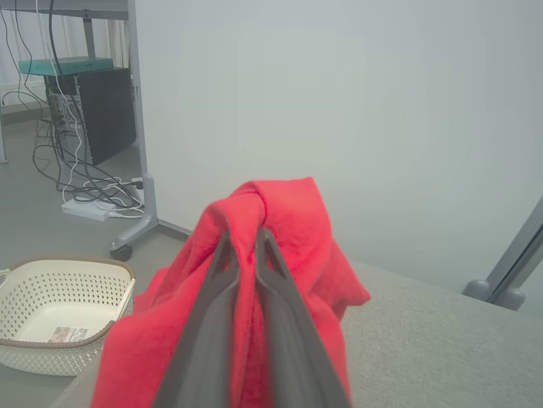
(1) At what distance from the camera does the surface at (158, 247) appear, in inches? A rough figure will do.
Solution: 36
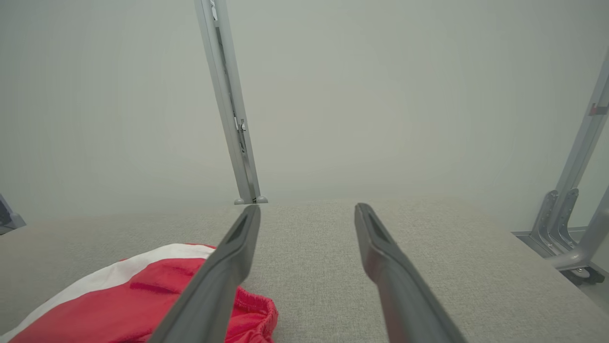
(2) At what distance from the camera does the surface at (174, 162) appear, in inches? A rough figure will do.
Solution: 30
